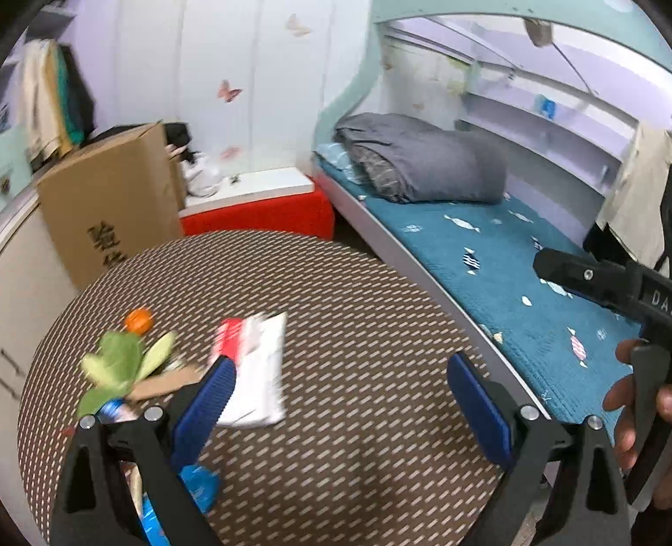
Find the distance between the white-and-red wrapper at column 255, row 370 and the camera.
That's 8.1 in.
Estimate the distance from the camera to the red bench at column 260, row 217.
I'd estimate 49.4 in.
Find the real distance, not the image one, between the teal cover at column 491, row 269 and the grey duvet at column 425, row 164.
approx 21.6 in
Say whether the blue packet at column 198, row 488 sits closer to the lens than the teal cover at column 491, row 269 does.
Yes.
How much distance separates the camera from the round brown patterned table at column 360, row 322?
About 11.0 in.
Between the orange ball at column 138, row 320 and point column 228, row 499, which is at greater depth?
The more distant is the orange ball at column 138, row 320.
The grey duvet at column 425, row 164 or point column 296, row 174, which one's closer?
Should be the grey duvet at column 425, row 164.
